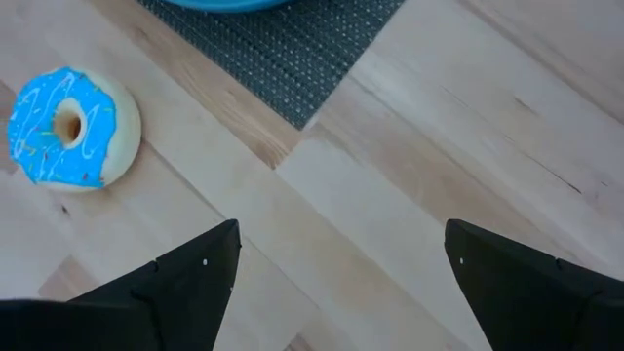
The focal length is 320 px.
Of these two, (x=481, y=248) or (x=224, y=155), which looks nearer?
(x=481, y=248)

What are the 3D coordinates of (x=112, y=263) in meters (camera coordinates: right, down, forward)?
(-0.137, 0.059, 0.216)

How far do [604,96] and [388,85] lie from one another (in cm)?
12.3

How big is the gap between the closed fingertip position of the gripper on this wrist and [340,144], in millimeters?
99

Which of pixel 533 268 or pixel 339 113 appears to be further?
pixel 339 113

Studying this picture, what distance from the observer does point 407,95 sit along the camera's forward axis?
197 millimetres

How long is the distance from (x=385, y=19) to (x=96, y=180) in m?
0.208

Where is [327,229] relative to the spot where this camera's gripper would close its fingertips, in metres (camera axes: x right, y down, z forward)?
(-0.002, 0.014, 0.089)

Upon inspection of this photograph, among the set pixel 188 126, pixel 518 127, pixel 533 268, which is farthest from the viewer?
pixel 188 126

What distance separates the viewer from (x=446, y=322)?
0.186 meters

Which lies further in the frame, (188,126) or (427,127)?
(188,126)

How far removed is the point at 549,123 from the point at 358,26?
0.129 m

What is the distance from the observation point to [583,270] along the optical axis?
2.70 inches

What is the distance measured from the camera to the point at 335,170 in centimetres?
20.0

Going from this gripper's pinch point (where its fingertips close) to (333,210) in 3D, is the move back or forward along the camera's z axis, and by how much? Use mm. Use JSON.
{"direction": "forward", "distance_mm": 89}

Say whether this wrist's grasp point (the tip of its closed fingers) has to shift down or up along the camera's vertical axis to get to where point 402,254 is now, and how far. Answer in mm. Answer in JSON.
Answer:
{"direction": "down", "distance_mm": 28}

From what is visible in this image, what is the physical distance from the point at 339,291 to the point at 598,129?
0.178 metres

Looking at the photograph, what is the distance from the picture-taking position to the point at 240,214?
206mm

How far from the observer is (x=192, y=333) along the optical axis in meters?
0.074

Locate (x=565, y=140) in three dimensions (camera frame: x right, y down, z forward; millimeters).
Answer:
(147, -21, 183)

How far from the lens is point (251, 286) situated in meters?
0.202

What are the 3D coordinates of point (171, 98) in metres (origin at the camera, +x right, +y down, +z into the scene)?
(-0.098, -0.054, 0.218)

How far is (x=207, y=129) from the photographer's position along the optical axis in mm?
213

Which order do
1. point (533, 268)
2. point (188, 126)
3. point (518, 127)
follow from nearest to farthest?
point (533, 268) < point (518, 127) < point (188, 126)

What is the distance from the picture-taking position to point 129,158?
206mm

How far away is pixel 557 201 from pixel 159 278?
0.685 ft

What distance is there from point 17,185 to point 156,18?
0.159 metres
